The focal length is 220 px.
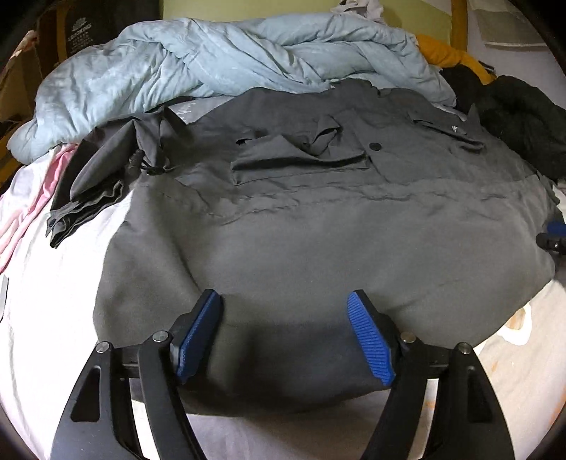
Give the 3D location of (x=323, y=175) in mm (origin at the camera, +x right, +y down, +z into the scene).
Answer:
(38, -56, 191)

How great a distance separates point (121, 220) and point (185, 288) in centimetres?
13.4

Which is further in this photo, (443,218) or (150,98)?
(150,98)

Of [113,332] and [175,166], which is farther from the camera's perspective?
[175,166]

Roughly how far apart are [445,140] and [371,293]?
0.259 meters

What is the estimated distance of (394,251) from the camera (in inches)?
4.95

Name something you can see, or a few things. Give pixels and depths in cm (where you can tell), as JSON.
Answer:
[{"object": "pink cloth", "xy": [32, 209]}, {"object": "large grey jacket", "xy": [301, 226], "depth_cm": 14.6}, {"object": "white bed sheet", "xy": [46, 301]}, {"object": "crumpled light-blue duvet", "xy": [219, 59], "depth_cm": 38.1}]

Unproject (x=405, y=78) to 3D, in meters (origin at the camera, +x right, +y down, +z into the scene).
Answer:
(0.377, -0.483, 0.448)

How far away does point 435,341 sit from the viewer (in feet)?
0.282

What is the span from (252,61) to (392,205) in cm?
45.8

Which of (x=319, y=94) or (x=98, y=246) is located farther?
(x=319, y=94)

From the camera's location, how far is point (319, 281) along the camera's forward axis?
11.6cm

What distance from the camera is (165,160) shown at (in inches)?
7.88

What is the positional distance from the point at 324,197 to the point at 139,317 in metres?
0.153

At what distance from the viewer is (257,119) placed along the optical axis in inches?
11.68

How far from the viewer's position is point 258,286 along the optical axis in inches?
4.50

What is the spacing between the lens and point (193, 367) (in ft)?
0.219

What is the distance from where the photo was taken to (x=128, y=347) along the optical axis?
66 millimetres
